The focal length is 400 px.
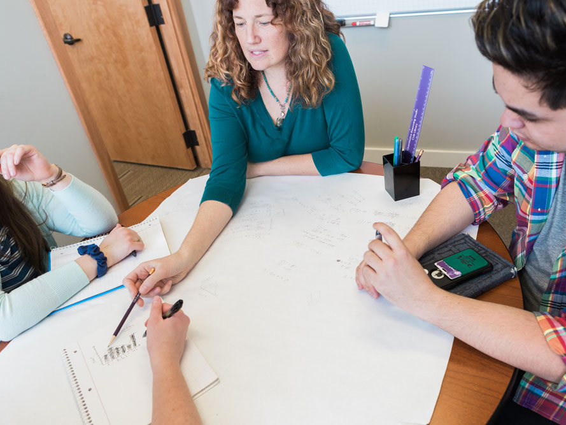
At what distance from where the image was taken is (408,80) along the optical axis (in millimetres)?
2319

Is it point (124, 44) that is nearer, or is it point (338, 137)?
point (338, 137)

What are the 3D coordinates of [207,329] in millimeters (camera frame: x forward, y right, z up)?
(835, -156, -240)

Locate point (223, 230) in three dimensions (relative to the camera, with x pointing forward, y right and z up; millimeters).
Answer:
(1111, -164, -51)

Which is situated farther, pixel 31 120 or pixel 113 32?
pixel 113 32

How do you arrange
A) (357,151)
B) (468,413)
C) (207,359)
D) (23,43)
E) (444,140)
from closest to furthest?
(468,413), (207,359), (357,151), (23,43), (444,140)

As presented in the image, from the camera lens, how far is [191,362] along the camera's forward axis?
0.77m

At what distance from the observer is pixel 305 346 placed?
2.50 feet

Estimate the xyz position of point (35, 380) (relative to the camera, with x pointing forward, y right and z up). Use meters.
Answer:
(0.79, -0.48, -0.32)

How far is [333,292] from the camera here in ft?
2.84

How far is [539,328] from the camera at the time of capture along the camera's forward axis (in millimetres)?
661

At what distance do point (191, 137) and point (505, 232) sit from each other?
2.14 m

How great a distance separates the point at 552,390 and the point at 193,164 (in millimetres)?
2693

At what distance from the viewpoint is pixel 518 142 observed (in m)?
0.88

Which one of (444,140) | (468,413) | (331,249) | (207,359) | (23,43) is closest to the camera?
(468,413)

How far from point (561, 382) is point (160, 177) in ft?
9.41

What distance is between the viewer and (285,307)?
0.85 metres

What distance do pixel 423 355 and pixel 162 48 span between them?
2538 millimetres

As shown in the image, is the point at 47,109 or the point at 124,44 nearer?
the point at 47,109

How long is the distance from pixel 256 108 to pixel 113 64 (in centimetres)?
197

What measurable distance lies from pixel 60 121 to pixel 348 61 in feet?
5.06

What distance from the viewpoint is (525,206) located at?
88cm

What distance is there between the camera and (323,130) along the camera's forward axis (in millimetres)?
1353
